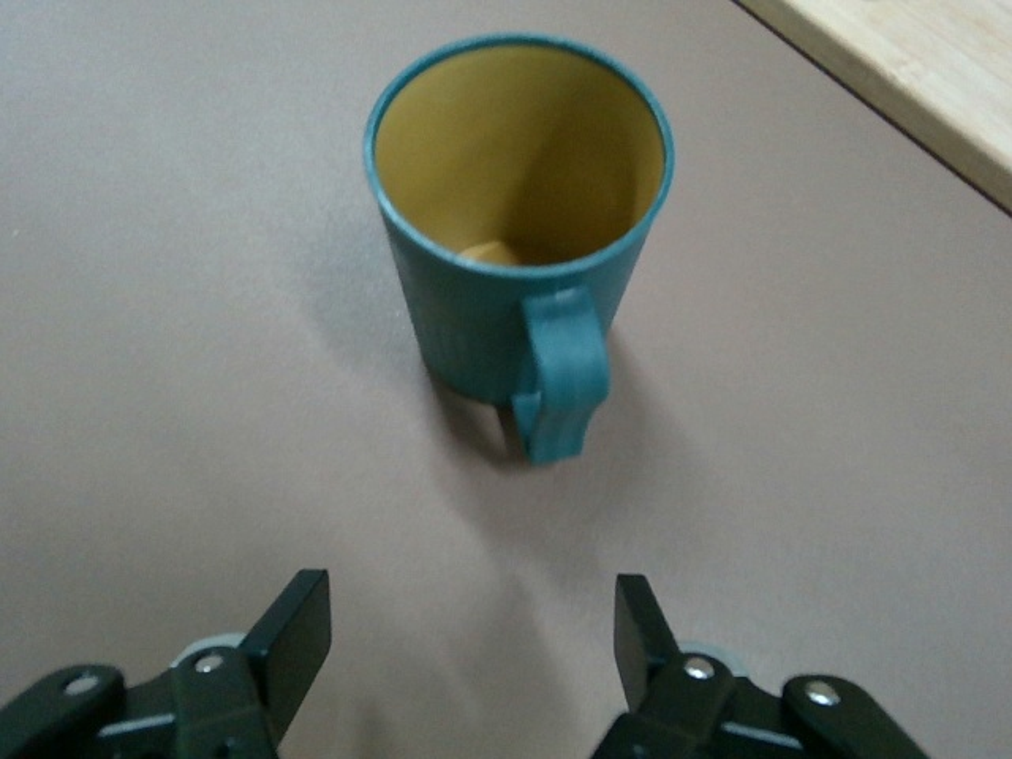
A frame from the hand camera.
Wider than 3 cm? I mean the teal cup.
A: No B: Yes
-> B
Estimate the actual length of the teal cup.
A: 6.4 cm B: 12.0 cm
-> B
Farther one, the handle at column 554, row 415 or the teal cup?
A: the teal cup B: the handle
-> A
